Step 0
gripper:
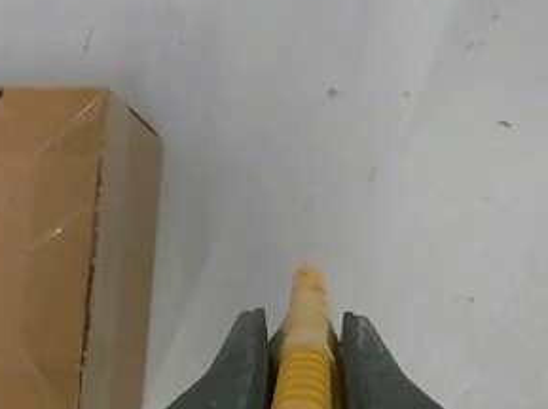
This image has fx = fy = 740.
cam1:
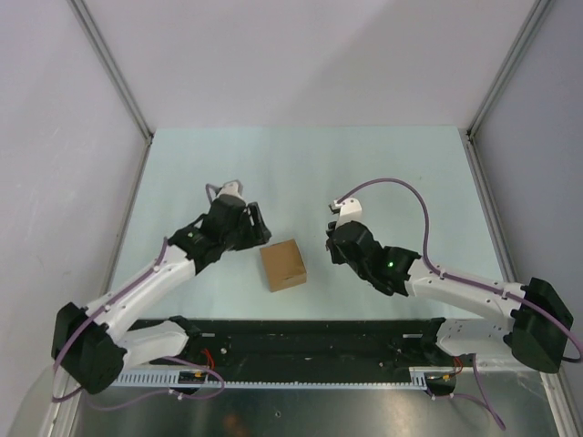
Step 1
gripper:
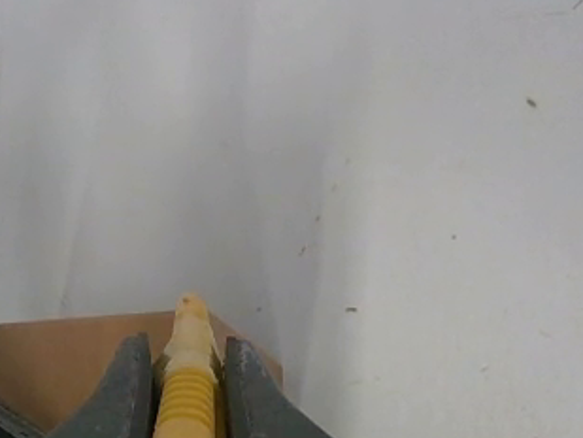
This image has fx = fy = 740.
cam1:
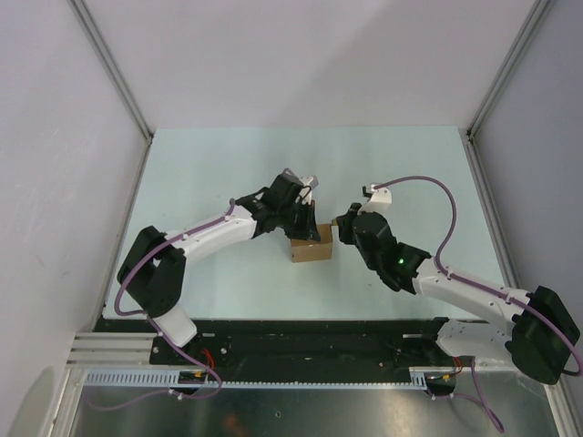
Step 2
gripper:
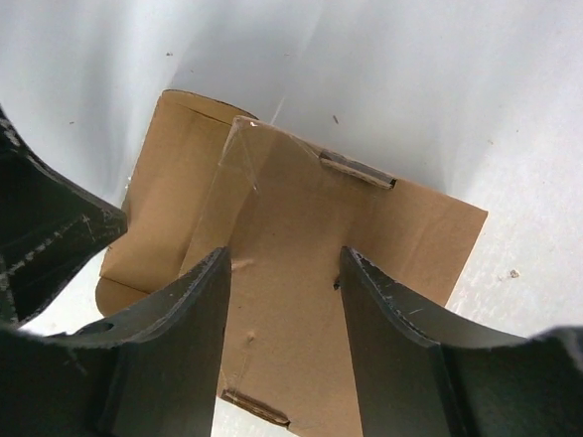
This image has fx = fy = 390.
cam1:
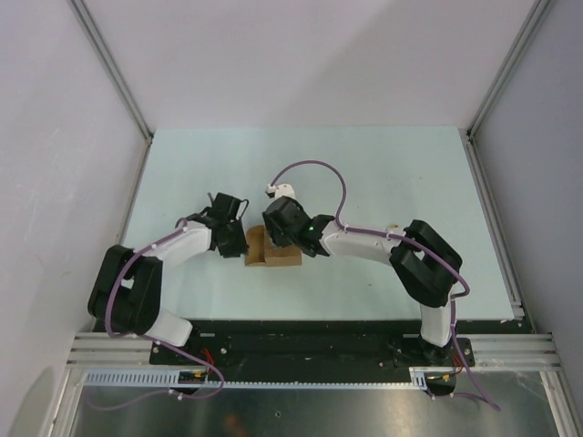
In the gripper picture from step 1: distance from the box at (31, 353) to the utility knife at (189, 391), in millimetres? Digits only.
133

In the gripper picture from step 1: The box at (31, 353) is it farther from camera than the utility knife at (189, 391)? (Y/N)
Y

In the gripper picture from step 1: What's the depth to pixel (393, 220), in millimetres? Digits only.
320

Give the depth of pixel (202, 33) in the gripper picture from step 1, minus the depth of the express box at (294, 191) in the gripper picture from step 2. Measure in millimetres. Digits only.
232

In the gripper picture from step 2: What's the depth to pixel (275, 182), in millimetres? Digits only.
147

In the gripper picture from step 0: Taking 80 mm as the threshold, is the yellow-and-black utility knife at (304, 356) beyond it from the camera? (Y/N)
Y

